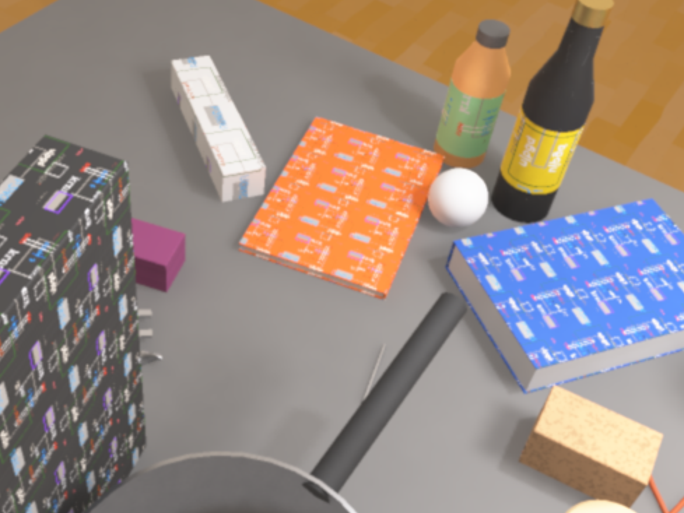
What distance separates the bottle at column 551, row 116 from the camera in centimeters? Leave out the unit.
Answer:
82.6
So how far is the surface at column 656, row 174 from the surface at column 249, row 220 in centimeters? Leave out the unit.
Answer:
137.4
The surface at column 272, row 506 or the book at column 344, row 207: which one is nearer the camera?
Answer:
surface at column 272, row 506
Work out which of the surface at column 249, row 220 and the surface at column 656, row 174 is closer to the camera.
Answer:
surface at column 249, row 220
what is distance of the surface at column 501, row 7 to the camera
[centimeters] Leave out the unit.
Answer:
240.6
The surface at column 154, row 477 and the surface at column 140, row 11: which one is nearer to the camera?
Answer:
surface at column 154, row 477
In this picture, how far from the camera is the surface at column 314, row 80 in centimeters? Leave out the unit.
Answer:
104.1
